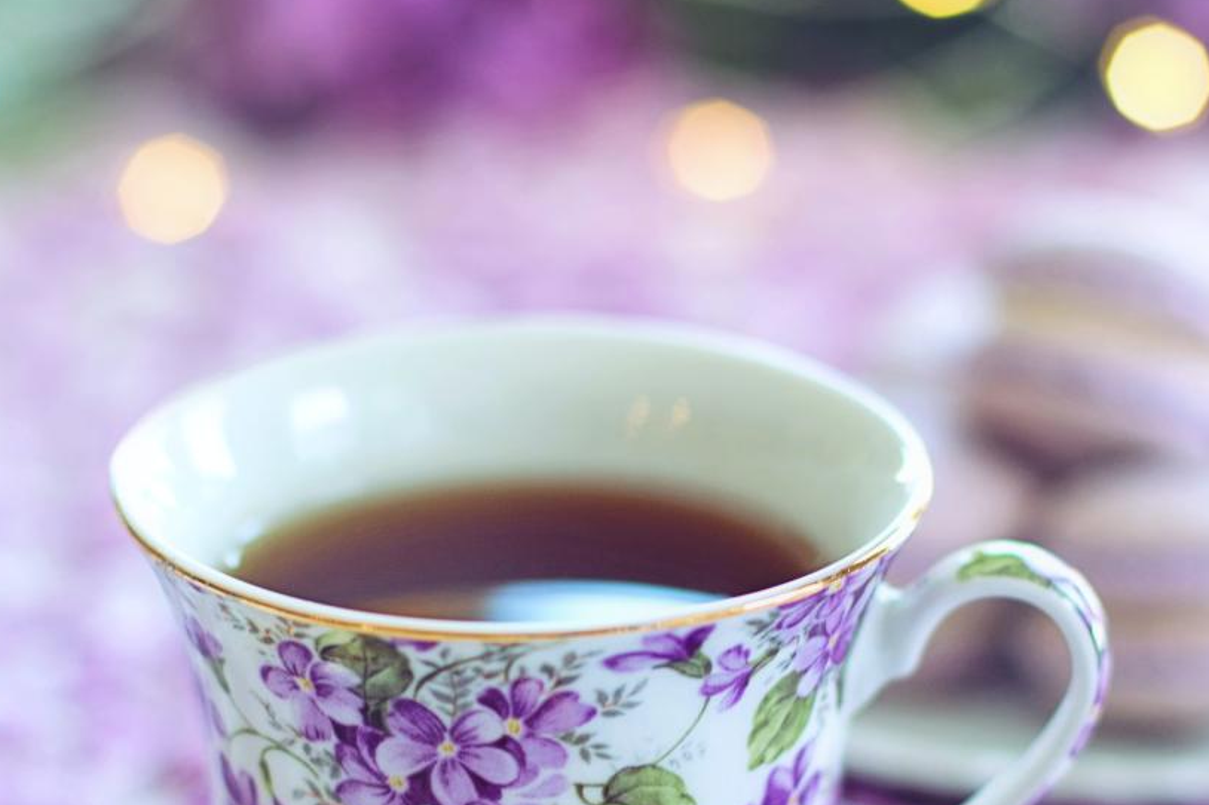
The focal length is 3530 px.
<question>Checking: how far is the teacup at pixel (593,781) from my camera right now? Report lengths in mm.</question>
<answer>Depth: 356 millimeters.</answer>
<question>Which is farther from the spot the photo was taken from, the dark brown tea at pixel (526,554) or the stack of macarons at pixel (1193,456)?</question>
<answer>Looks like the stack of macarons.</answer>
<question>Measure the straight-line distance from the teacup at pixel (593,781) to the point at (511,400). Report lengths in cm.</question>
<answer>Roughly 7.1 centimeters in a straight line.</answer>
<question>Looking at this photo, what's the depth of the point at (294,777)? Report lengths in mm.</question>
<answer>The depth is 364 millimeters.</answer>
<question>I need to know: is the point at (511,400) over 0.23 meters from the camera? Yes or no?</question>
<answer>Yes.</answer>
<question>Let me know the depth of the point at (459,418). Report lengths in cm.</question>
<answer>Close to 41.0 centimeters.</answer>
